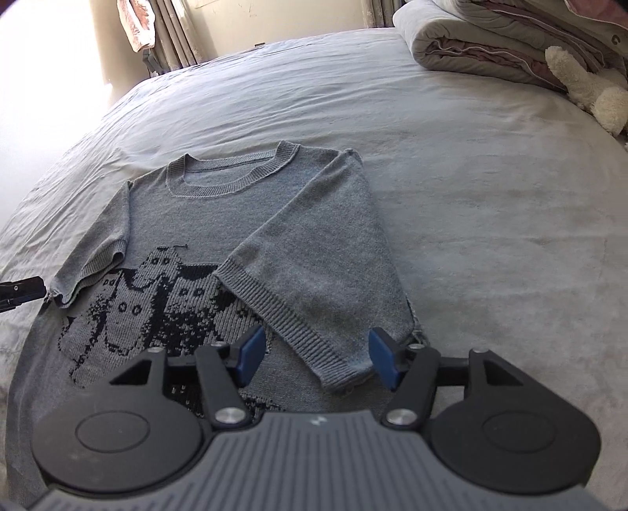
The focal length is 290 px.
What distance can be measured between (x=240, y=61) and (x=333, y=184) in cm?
98.2

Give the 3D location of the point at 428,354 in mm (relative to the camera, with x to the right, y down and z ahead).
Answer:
(36, 30, 87)

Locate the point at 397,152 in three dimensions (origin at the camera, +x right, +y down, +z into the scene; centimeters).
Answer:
(8.9, -12.0, 30.1)

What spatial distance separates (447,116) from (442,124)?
0.026m

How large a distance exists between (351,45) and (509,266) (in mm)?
890

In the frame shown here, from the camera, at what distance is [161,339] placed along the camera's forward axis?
0.201 metres

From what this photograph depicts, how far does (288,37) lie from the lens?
1.781 meters

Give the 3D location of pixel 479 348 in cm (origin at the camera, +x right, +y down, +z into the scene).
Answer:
(10.2, 5.5, 15.7)

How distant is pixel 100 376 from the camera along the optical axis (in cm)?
18.6

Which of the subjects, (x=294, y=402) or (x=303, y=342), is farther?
(x=303, y=342)

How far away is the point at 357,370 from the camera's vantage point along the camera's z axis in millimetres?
157

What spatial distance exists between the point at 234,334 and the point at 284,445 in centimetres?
15.6

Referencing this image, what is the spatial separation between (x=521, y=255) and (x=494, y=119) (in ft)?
0.817

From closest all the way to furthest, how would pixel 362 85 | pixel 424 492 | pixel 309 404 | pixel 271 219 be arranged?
pixel 424 492, pixel 309 404, pixel 271 219, pixel 362 85

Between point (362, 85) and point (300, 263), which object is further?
point (362, 85)

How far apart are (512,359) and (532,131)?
331mm

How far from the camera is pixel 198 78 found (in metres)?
0.868

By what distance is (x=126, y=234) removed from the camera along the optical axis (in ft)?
0.965

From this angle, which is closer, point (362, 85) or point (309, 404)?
point (309, 404)

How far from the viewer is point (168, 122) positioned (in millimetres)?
571

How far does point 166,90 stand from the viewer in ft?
2.998

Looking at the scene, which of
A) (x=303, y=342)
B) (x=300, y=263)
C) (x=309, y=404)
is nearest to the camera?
(x=309, y=404)

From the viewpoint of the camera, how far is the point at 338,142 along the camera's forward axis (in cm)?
33.4
